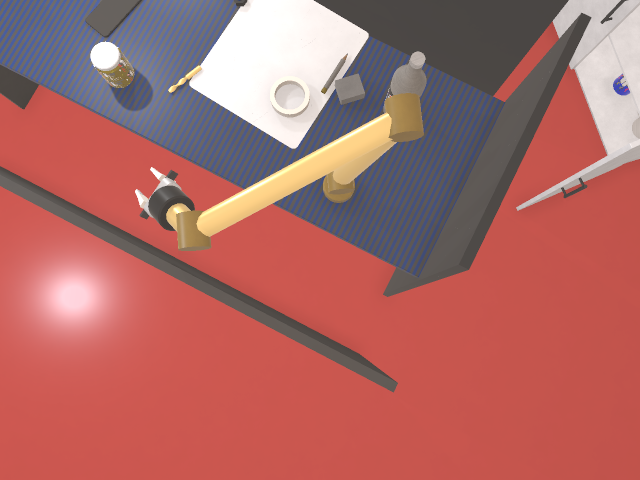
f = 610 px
As far as I can tell, the spot at (x=387, y=41) is 2.16 m from the camera.
The camera's distance to the spot at (x=343, y=59) comes out to 1.55 m.
The estimated distance from the jar @ (x=112, y=64) to the block @ (x=349, y=89) is 0.57 m.
